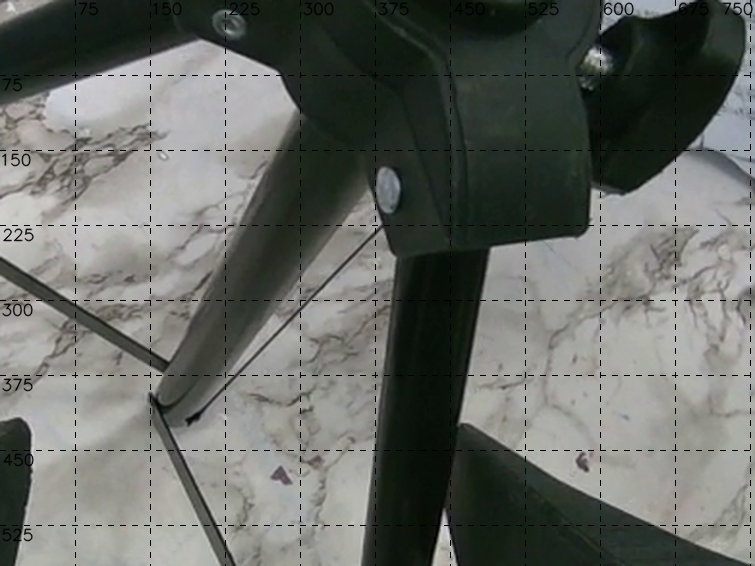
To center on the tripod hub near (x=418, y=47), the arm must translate right.
